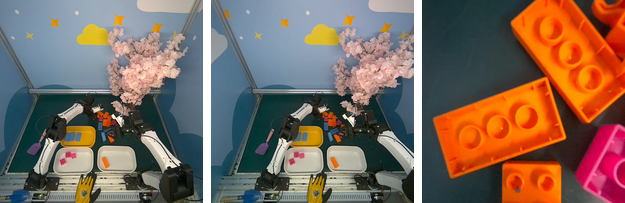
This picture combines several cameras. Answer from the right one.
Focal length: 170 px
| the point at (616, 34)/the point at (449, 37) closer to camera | the point at (616, 34) |
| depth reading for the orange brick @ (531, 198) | 7 cm |
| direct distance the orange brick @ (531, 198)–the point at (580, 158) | 4 cm |
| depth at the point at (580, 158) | 9 cm |
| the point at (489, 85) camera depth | 10 cm |
